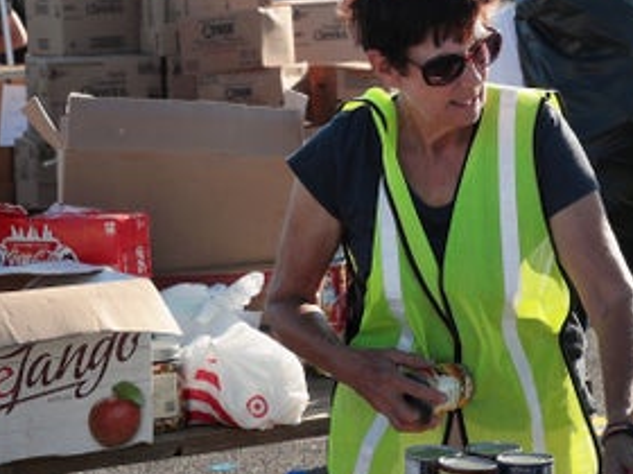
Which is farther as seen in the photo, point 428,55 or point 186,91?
point 186,91

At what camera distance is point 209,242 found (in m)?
6.26

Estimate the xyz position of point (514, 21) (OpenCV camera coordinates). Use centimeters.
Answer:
(55, -60, 616)

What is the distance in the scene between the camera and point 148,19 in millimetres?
8397

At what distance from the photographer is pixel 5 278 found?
5330mm

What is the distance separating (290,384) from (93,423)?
545 millimetres

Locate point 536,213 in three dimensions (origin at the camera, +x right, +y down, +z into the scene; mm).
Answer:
(354, -38, 3578)

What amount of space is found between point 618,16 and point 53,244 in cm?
165

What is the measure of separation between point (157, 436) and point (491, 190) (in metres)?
1.85

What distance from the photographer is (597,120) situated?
599 centimetres

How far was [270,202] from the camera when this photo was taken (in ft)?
20.7

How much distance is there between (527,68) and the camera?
6049 mm

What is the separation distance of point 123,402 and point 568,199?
1.74 m

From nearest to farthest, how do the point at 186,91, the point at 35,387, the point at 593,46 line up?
the point at 35,387
the point at 593,46
the point at 186,91

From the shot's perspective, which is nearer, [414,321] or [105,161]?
[414,321]

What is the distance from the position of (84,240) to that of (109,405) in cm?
72

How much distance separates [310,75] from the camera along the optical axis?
8454mm

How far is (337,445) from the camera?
12.2 ft

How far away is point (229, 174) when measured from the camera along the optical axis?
6.27 meters

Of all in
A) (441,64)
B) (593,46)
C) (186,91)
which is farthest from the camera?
(186,91)

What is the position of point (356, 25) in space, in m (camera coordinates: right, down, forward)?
(0.06, -0.34, 3.58)

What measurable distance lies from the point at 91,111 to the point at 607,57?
1.45 meters

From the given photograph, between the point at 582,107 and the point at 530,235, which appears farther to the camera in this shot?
the point at 582,107
